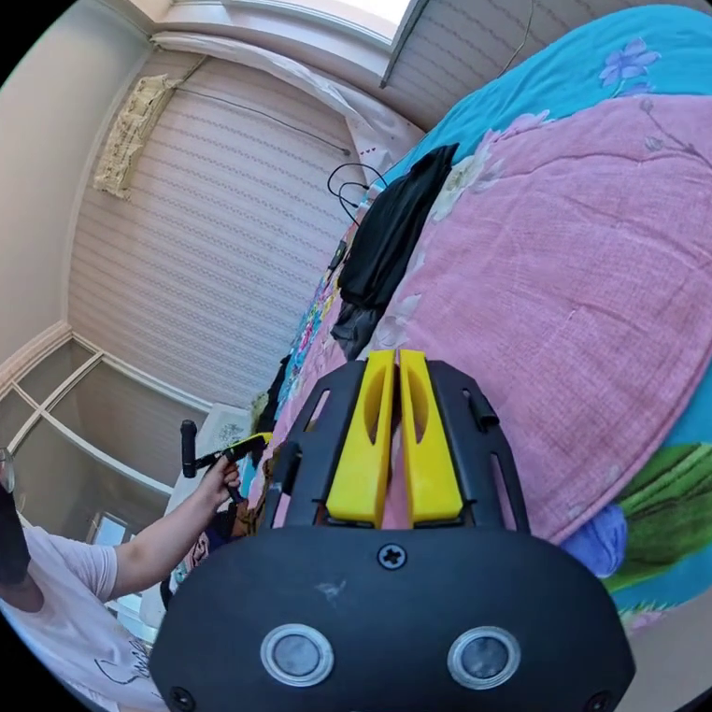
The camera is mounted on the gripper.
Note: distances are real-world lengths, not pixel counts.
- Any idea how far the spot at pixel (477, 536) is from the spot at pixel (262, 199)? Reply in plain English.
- The distance of the spot at pixel (477, 536) from the spot at pixel (262, 199) is about 2.52 metres.
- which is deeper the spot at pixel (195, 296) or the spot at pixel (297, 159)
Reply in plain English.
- Comparing how far the spot at pixel (195, 296) and the spot at pixel (297, 159) are from the camera, the farther is the spot at pixel (195, 296).
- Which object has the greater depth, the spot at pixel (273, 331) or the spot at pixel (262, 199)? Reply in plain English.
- Of the spot at pixel (273, 331) and the spot at pixel (262, 199), the camera is farther from the spot at pixel (273, 331).
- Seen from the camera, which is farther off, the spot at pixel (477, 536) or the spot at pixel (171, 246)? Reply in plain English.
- Checking the spot at pixel (477, 536) against the spot at pixel (171, 246), the farther from the camera turns out to be the spot at pixel (171, 246).
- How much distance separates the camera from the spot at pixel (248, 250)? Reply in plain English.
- As far as I can tell, the spot at pixel (248, 250) is 2.18 metres from the camera.
